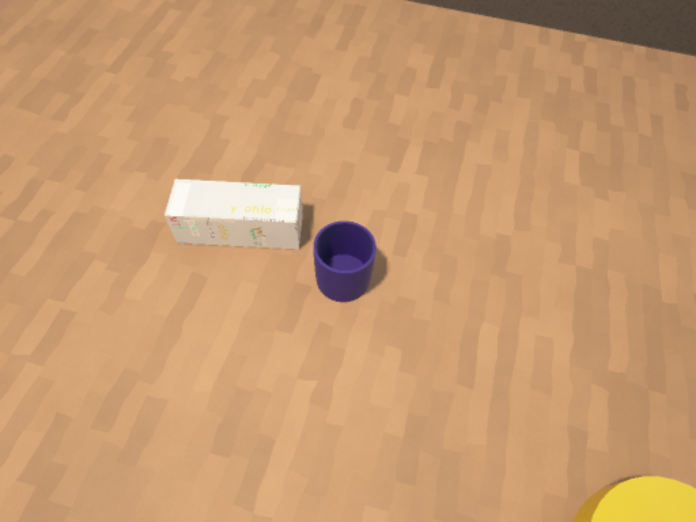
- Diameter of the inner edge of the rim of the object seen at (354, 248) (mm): 28
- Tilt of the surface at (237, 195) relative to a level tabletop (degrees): 0
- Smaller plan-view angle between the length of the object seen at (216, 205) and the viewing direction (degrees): 89
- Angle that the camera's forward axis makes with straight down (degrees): 32
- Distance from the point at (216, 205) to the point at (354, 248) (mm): 77
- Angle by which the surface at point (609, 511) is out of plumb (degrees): 90
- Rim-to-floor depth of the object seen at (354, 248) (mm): 29
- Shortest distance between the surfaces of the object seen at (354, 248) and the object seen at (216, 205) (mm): 15
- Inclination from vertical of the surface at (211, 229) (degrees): 0
